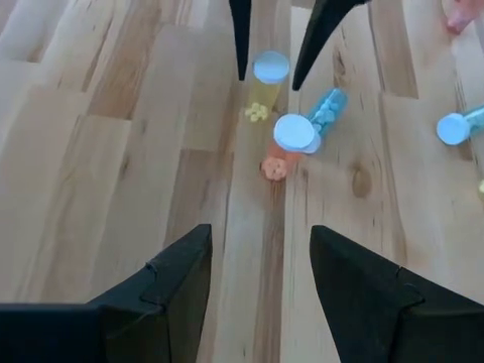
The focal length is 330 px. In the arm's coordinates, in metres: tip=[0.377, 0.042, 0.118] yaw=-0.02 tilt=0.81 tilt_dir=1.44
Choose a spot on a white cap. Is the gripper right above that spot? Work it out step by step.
White cap: pixel (271, 62)
Where the gripper would land: (231, 294)
Offset right in the image ~ 0.021 m
Offset up in the image ~ 0.151 m
Image right, in the arm's axes = (cos(yaw), sin(yaw)) = (cos(-0.02), sin(-0.02)) = (1.000, -0.020)
Image up, in the arm's axes = (-sin(yaw), cos(yaw)) = (0.020, 1.000)
Move = offset right * image right + offset up * image up = 0.021 * (1.000, -0.020) + 0.151 * (0.020, 1.000) = (0.024, 0.151) m
Target = tip + move = (0.377, 0.042) + (0.024, 0.151) = (0.401, 0.193) m
Length of the move = sqrt(0.024**2 + 0.151**2) = 0.153 m
Lined up (within 0.02 m)? 0.153 >= 0.02, so no
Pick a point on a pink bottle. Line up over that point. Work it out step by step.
Pink bottle: pixel (458, 24)
Where the gripper would land: (231, 294)
Offset right in the image ~ 0.252 m
Offset up in the image ~ 0.290 m
Image right, in the arm's axes = (cos(yaw), sin(yaw)) = (cos(-0.02), sin(-0.02)) = (1.000, -0.020)
Image up, in the arm's axes = (-sin(yaw), cos(yaw)) = (0.020, 1.000)
Move = offset right * image right + offset up * image up = 0.252 * (1.000, -0.020) + 0.290 * (0.020, 1.000) = (0.258, 0.285) m
Target = tip + move = (0.377, 0.042) + (0.258, 0.285) = (0.635, 0.327) m
Length of the move = sqrt(0.258**2 + 0.285**2) = 0.384 m
Lined up before the move (within 0.02 m)? 0.384 >= 0.02, so no
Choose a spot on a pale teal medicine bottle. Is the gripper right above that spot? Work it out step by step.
Pale teal medicine bottle: pixel (460, 126)
Where the gripper would land: (231, 294)
Offset right in the image ~ 0.199 m
Offset up in the image ~ 0.140 m
Image right, in the arm's axes = (cos(yaw), sin(yaw)) = (cos(-0.02), sin(-0.02)) = (1.000, -0.020)
Image up, in the arm's axes = (-sin(yaw), cos(yaw)) = (0.020, 1.000)
Move = offset right * image right + offset up * image up = 0.199 * (1.000, -0.020) + 0.140 * (0.020, 1.000) = (0.202, 0.136) m
Target = tip + move = (0.377, 0.042) + (0.202, 0.136) = (0.579, 0.178) m
Length of the move = sqrt(0.202**2 + 0.136**2) = 0.244 m
Lined up (within 0.02 m)? 0.244 >= 0.02, so no
